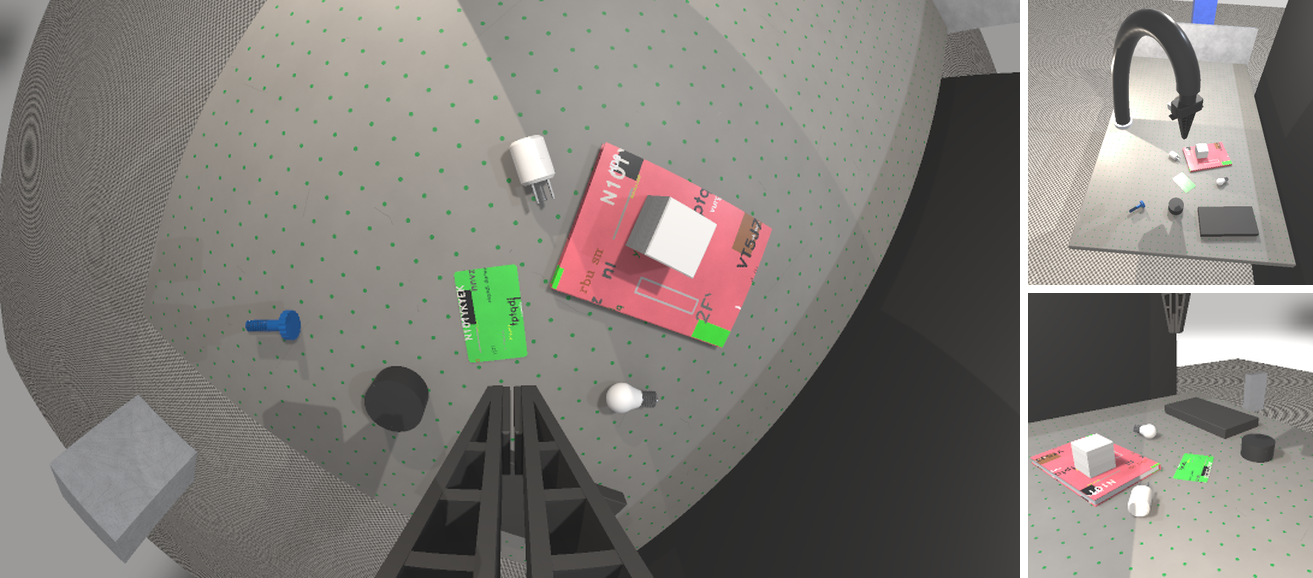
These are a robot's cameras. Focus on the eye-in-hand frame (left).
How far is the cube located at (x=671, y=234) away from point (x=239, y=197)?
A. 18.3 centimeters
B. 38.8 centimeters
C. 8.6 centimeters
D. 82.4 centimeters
B
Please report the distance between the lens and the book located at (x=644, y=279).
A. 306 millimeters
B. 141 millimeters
A
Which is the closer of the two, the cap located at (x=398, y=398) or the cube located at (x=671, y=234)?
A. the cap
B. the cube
B
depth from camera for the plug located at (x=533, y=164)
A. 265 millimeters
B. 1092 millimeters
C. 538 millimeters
A
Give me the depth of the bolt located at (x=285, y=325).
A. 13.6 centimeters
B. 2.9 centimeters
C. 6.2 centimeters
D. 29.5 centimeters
D
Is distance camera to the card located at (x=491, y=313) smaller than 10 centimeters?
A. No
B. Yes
A
